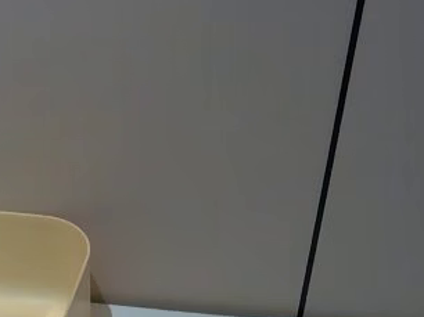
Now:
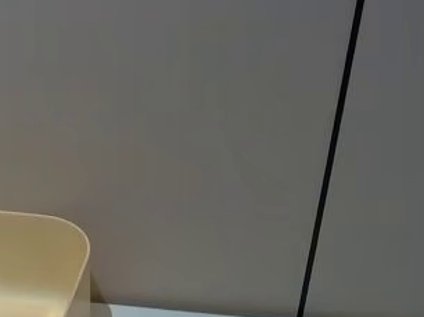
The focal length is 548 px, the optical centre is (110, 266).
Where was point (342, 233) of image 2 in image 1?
[342, 233]
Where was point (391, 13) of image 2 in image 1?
[390, 14]
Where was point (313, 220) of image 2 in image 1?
[313, 221]
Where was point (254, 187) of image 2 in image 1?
[253, 188]
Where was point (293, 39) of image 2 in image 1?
[292, 40]
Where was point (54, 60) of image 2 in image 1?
[55, 60]
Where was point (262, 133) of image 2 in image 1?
[262, 134]
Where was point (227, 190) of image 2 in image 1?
[227, 190]
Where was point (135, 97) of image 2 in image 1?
[135, 98]
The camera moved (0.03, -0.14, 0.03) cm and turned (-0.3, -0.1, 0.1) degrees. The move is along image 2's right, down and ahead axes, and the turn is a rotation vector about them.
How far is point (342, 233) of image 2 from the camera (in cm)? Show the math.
In image 1: (342, 233)
Lens distortion: small
With the camera's turn undone = (342, 233) rotated by (0.3, 0.1, -0.1) degrees = (343, 230)
Parallax in y = 230 - 233 = -3 px, too small to triangulate
Estimated depth ~ 37.8 cm
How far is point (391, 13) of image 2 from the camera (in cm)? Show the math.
In image 1: (390, 14)
Lens distortion: small
With the camera's turn undone = (390, 14) rotated by (0.3, 0.1, -0.1) degrees = (391, 10)
Parallax in y = 10 - 13 = -3 px, too small to triangulate
Estimated depth ~ 28.5 cm
